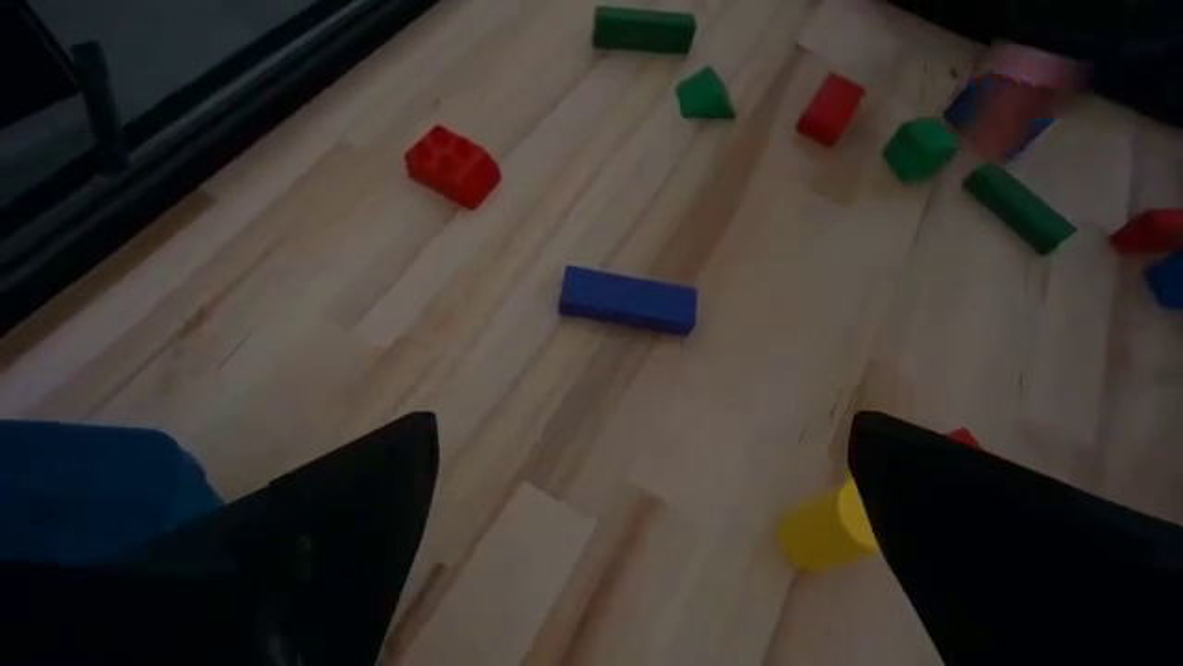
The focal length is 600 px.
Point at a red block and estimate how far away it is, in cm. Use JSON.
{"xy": [450, 163], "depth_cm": 35.4}
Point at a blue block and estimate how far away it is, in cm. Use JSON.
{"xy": [605, 296], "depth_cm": 32.7}
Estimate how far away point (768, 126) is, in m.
0.43
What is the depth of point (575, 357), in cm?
32.4
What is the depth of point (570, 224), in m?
0.37
